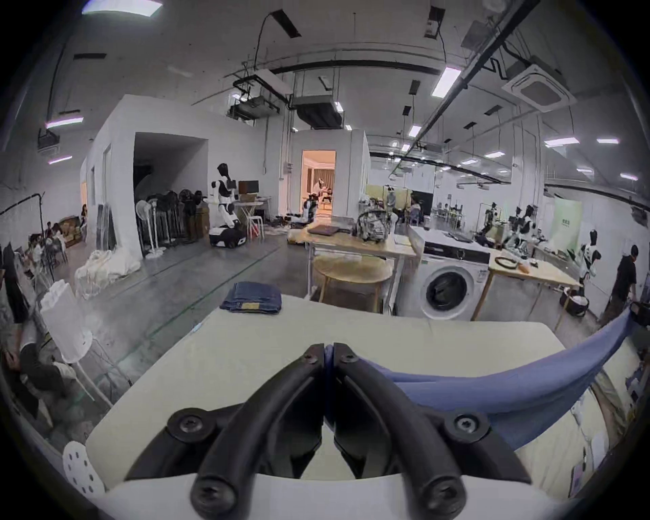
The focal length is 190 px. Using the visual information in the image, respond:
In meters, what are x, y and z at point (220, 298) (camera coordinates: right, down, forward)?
(-1.154, 0.410, 1.897)

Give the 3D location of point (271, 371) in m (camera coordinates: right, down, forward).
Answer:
(-0.172, 0.357, 0.539)

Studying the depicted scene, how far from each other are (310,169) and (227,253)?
4578 millimetres

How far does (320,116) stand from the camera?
13.960ft

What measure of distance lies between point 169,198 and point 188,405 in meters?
4.346

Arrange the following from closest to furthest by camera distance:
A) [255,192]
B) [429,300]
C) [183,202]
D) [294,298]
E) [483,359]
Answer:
[483,359], [294,298], [429,300], [183,202], [255,192]

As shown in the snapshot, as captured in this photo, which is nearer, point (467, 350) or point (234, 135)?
point (467, 350)

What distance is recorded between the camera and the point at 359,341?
0.720m

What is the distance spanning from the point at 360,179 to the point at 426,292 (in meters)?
5.195

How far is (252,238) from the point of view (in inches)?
158.79

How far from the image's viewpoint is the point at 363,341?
0.718 m

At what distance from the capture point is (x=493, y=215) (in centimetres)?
459.7

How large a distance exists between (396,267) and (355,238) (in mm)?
443

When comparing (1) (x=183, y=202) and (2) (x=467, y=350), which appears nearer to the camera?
(2) (x=467, y=350)

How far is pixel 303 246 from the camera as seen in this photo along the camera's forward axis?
380.3 cm

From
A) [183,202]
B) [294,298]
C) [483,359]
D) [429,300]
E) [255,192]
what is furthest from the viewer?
[255,192]

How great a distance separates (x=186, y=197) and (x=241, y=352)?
446.0 centimetres

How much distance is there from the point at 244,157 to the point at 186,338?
559.3 centimetres

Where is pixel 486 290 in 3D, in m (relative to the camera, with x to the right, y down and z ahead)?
(1.367, 0.253, 1.247)

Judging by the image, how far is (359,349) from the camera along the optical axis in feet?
2.222

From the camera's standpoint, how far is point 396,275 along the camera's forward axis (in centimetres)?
162.9

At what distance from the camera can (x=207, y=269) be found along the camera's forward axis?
8.213ft

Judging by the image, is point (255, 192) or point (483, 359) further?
point (255, 192)
